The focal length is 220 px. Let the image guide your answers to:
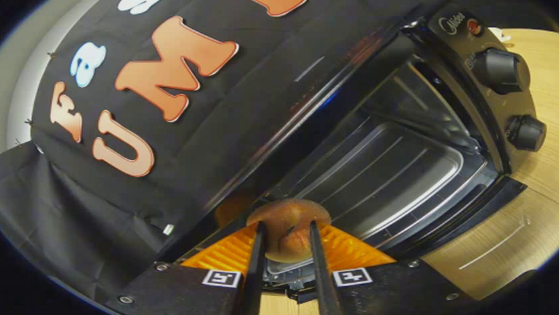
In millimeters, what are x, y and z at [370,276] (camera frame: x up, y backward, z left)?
(-53, -67, -34)

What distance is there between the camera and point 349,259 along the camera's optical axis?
0.093 m

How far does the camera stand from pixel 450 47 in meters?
0.074

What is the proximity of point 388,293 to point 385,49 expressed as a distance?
0.123 metres

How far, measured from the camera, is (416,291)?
0.051m

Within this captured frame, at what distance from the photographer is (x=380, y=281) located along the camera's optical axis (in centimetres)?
6.3

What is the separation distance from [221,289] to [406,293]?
6.6 centimetres

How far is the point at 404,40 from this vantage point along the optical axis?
8.3cm

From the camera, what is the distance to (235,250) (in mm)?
105

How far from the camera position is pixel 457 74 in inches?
3.26

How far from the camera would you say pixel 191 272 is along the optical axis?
0.073m

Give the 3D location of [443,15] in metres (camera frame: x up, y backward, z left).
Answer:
(0.087, -0.066, -0.088)

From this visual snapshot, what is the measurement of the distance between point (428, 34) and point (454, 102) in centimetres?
5.0

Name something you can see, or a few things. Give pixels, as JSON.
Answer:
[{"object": "round brown bun", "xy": [288, 224]}, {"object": "toaster oven", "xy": [389, 165]}]
